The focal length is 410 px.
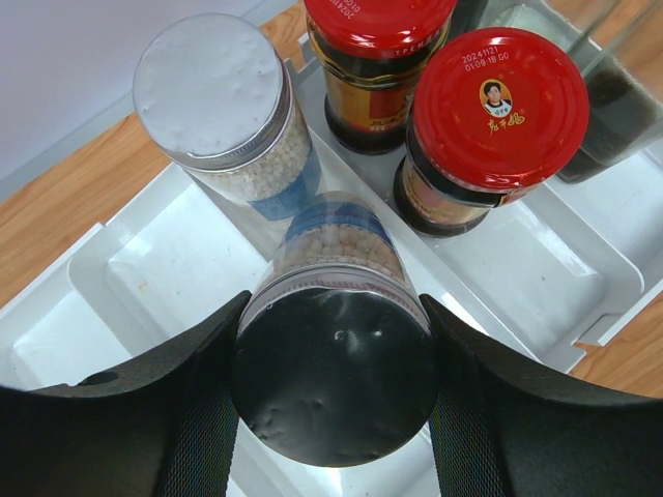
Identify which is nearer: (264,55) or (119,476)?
(119,476)

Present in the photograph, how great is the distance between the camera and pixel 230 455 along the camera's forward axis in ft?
0.386

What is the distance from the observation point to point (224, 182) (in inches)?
6.61

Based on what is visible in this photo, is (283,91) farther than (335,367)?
Yes

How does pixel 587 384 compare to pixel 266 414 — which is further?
pixel 266 414

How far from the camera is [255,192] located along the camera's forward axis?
187 mm

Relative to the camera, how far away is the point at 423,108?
0.155 m

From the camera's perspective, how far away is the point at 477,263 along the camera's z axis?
278mm

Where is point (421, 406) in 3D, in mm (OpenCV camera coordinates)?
(22, 41, 107)

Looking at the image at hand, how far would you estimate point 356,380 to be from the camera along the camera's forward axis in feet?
0.343

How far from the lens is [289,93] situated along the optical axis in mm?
152

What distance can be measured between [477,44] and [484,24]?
3.80 inches

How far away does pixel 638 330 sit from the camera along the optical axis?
10.66 inches

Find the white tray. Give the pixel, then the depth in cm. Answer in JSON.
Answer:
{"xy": [156, 273], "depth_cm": 29.2}

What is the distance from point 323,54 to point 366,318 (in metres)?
0.136

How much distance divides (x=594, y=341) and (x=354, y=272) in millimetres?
197

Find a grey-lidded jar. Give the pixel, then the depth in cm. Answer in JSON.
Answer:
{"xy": [337, 243], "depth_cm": 13.2}

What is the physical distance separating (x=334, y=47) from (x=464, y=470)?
0.529 ft

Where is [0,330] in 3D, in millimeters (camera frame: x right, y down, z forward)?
(-228, 53, 269)
